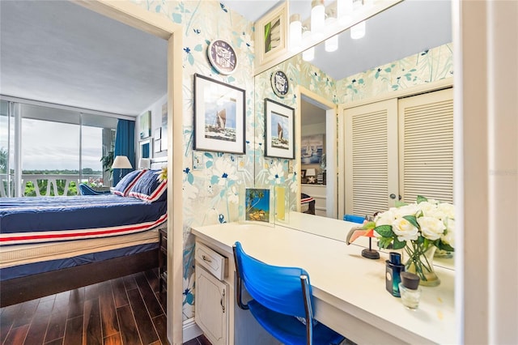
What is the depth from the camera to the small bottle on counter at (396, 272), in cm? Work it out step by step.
Edge pixels: (395, 252), (394, 296)
True size parallel to the image plane ≈ 14.7 cm
Size in pixels = √((395 - 394)² + (296 - 252)²) = 44 px
Focal length ≈ 210 px
Distance from the camera = focal length × true size / size in pixels = 210 × 14.7 / 44 = 70.2 cm
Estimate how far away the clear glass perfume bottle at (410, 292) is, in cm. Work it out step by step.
Edge pixels: (409, 272), (409, 308)
True size parallel to the image plane ≈ 10.7 cm
Size in pixels = 308 - 272 = 36 px
Distance from the camera = focal length × true size / size in pixels = 210 × 10.7 / 36 = 62.4 cm
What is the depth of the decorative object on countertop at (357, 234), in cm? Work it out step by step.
Edge pixels: (366, 215), (366, 258)
True size parallel to the image plane ≈ 19.9 cm
Size in pixels = 258 - 215 = 43 px
Distance from the camera = focal length × true size / size in pixels = 210 × 19.9 / 43 = 97.2 cm
